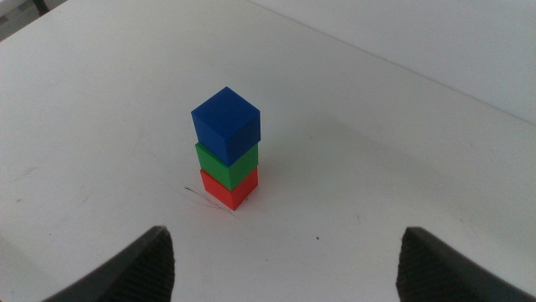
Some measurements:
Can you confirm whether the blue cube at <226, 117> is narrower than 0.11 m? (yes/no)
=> Yes.
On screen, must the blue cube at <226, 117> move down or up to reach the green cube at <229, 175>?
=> Down.
